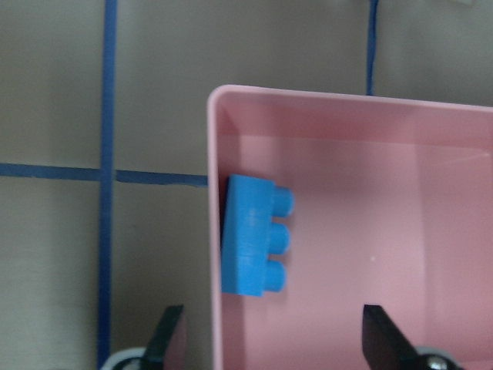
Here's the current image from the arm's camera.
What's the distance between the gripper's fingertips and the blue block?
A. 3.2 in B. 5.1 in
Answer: B. 5.1 in
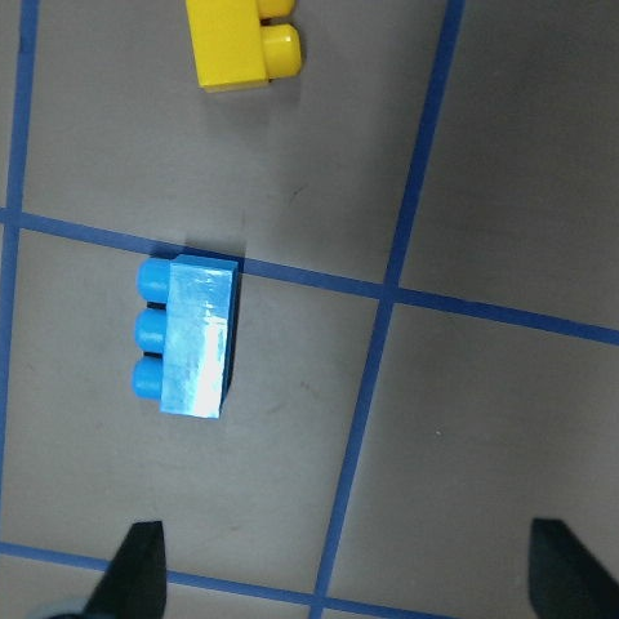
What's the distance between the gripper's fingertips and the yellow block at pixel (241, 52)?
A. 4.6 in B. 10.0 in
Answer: B. 10.0 in
